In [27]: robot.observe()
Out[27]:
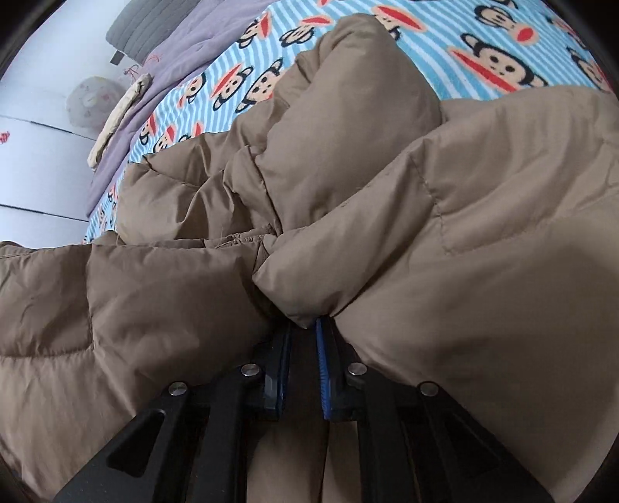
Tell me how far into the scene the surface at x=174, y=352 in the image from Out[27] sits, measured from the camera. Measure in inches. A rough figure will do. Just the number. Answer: 3
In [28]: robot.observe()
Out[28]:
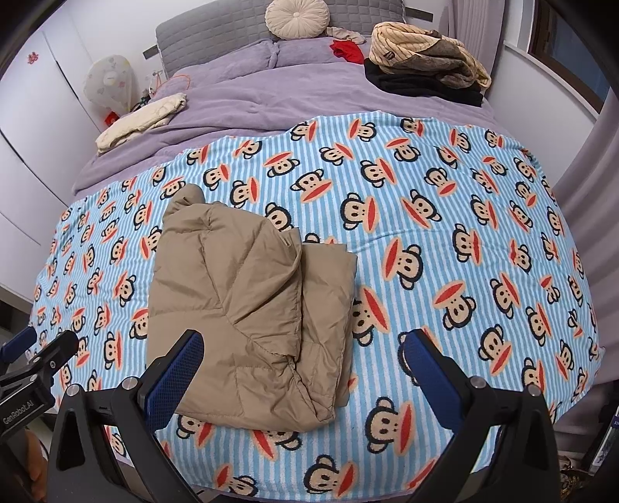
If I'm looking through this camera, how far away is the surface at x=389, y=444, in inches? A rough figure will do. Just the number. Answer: 9
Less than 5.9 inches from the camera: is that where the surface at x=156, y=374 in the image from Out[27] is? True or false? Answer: True
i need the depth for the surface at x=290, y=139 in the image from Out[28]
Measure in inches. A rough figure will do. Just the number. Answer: 20
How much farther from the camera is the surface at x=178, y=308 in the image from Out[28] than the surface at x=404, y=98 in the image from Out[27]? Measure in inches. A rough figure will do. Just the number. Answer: 8
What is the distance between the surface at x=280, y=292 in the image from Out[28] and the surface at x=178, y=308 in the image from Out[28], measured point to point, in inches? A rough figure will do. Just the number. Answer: 5
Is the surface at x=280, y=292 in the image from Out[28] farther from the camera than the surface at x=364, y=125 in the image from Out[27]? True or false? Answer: True
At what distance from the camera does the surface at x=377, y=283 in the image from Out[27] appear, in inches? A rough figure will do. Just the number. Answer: 4
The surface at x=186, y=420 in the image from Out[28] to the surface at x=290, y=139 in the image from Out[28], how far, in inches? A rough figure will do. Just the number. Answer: 23
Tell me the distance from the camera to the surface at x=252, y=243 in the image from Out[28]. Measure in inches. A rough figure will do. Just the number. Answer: 11
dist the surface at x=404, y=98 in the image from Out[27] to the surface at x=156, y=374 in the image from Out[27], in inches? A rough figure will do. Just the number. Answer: 6
